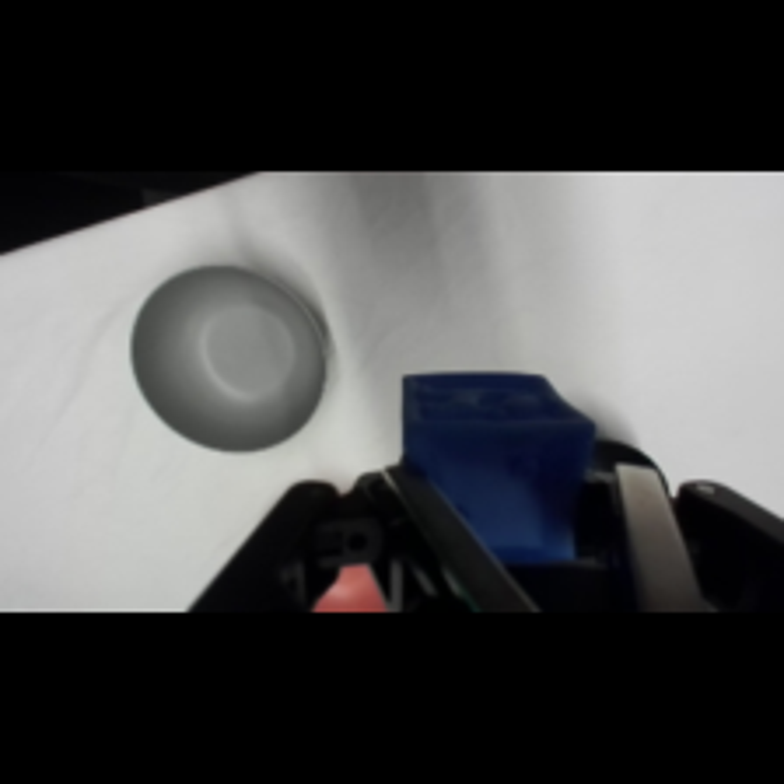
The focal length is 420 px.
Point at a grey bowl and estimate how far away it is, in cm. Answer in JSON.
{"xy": [229, 362], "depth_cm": 43.8}
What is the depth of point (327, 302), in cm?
42.8
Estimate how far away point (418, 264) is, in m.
0.419
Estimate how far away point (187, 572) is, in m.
0.516
